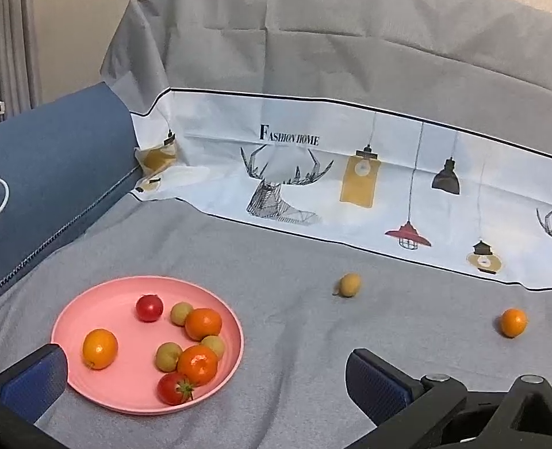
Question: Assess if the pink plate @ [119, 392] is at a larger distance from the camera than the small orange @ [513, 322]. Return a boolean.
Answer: False

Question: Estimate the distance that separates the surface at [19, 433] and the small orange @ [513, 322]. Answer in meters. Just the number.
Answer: 0.574

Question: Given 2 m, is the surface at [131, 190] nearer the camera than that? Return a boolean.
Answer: True

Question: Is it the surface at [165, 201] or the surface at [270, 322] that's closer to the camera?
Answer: surface at [270, 322]

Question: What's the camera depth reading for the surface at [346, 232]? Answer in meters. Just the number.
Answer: 0.678

